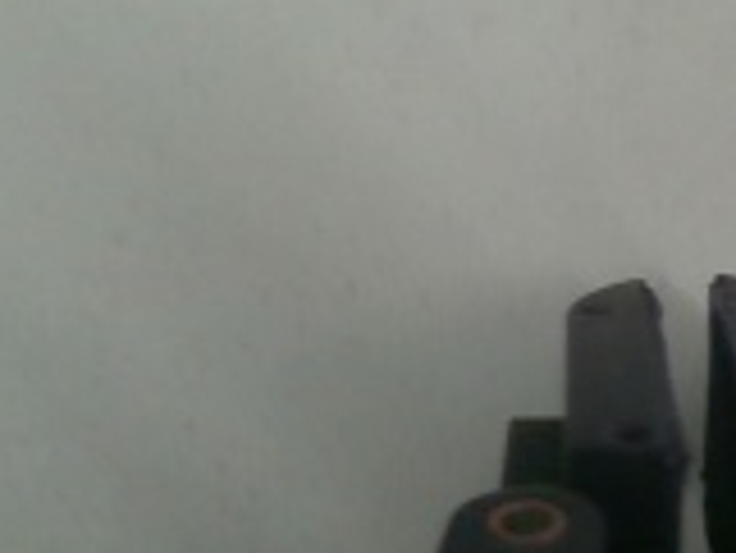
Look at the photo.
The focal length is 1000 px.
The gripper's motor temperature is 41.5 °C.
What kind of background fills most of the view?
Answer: A plain, pale grey surface
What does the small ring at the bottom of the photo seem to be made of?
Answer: It seems to be made of a copper- or brass-coloured metal.
need distance pixel (624, 509) to the spot seen at (189, 102)
In mm, please. Use a full sentence.
Answer: The straight-line distance between pixel (624, 509) and the spot seen at (189, 102) is 88 mm.
closest to cam between pixel (582, 473) and the spot seen at (189, 102)? Use a full sentence.
Answer: Of pixel (582, 473) and the spot seen at (189, 102), the shallower in depth is pixel (582, 473).
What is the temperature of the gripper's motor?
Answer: The gripper's motor is at 41.5 °C.
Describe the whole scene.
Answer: The photo is blurry and mostly shows an empty, pale grey surface with a few faint specks. Dark gripper parts come in at the lower right, including an upright finger and part of another at the edge. No other objects are clearly visible.
